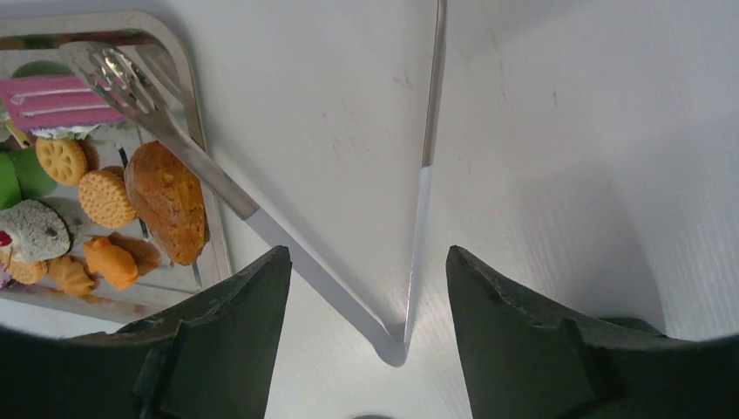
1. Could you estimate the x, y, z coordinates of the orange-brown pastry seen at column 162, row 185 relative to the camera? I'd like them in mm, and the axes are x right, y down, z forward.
(-144, -17, 256)
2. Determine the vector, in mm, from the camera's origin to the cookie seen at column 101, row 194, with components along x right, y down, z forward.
(-212, -12, 291)
